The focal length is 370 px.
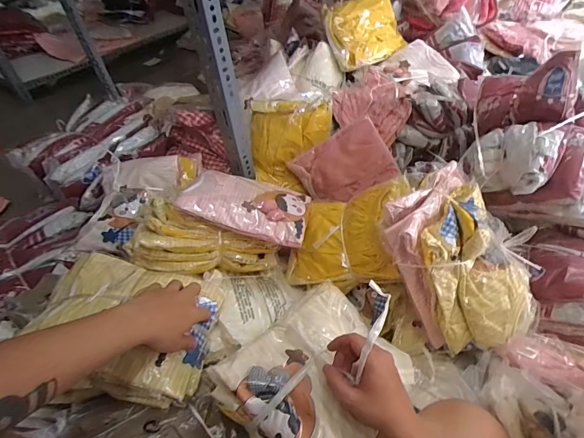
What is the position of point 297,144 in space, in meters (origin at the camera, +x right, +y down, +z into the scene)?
(0.018, -0.194, 0.965)

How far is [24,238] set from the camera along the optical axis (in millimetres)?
962

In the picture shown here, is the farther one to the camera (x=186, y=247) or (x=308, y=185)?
(x=308, y=185)

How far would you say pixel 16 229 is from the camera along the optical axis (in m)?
0.944

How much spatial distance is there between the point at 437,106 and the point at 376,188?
323 mm

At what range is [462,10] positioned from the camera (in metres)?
1.095

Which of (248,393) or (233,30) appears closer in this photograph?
(248,393)

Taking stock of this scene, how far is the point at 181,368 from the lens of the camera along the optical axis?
1.939 ft

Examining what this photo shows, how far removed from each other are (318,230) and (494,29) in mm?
1228

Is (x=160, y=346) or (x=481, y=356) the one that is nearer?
(x=160, y=346)

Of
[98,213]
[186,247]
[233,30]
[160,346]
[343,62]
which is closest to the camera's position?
[160,346]

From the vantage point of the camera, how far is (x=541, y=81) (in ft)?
2.281

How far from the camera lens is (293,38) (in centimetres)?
120.3

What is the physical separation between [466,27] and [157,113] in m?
1.006

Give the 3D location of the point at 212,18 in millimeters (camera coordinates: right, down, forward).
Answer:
(-147, -378, 713)

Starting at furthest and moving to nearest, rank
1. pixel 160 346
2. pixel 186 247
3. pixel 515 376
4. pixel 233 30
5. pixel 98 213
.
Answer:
pixel 233 30
pixel 98 213
pixel 186 247
pixel 515 376
pixel 160 346

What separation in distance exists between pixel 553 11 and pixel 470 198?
69.03 inches

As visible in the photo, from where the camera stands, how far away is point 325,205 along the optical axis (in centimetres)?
86.5

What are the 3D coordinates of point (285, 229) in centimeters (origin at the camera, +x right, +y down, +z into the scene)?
(-1.2, 2.2, 74.5)

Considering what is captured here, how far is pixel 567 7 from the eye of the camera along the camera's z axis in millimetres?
1731

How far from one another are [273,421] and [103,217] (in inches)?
25.88

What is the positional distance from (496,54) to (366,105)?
31.99 inches

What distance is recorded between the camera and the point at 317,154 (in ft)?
3.088
